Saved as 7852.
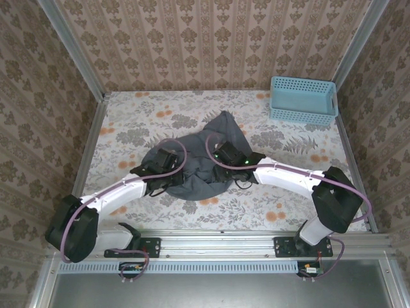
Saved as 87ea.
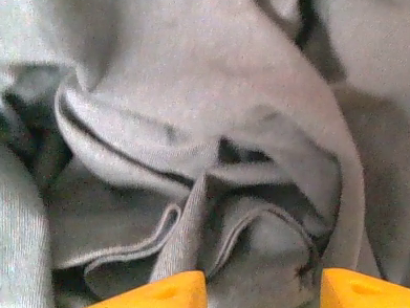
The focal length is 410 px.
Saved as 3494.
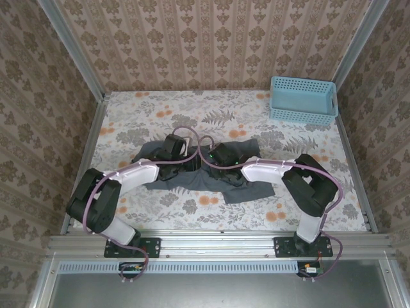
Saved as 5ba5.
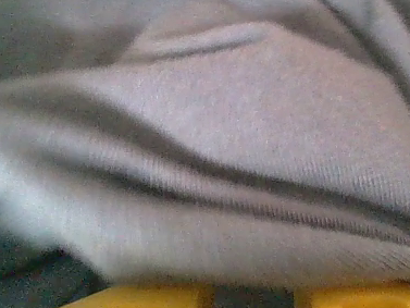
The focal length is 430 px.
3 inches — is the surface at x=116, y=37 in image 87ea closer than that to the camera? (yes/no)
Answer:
No.
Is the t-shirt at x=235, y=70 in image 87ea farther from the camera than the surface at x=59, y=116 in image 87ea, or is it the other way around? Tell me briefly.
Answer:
Probably the surface at x=59, y=116 in image 87ea.
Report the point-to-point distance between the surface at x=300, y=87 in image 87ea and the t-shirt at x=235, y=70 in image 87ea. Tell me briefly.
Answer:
My estimate is 0.8 inches.
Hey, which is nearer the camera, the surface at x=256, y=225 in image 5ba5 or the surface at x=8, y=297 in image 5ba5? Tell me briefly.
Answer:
The surface at x=256, y=225 in image 5ba5 is nearer the lens.
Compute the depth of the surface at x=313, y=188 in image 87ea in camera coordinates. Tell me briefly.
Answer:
It's 5.0 inches away.
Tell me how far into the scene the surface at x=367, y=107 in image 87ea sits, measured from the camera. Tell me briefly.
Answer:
The depth is 5.5 inches.
